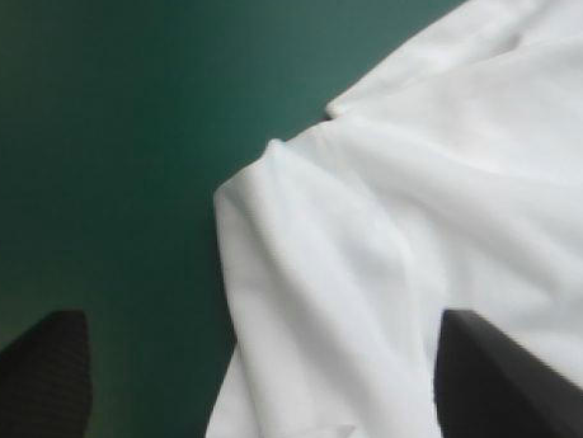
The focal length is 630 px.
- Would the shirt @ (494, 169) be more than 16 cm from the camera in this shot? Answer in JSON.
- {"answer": true}
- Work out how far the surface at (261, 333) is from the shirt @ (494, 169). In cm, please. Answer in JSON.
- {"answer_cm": 12}
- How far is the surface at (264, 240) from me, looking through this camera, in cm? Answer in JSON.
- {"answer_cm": 26}
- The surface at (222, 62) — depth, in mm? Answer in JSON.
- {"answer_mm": 285}
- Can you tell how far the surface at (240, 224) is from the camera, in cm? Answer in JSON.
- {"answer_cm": 26}
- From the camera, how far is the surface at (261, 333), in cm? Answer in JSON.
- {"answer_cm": 26}
